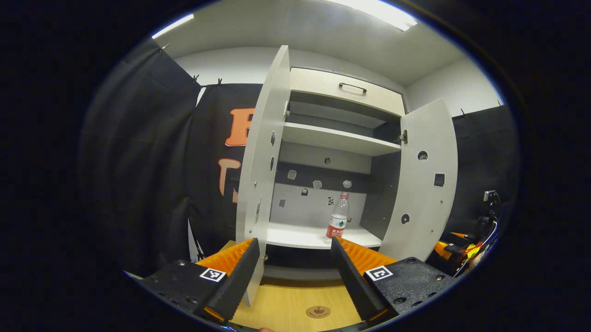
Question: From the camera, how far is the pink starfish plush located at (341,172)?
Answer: This image doesn't seem to have a pink starfish plush in it.

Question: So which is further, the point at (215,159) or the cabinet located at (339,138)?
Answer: the point at (215,159)

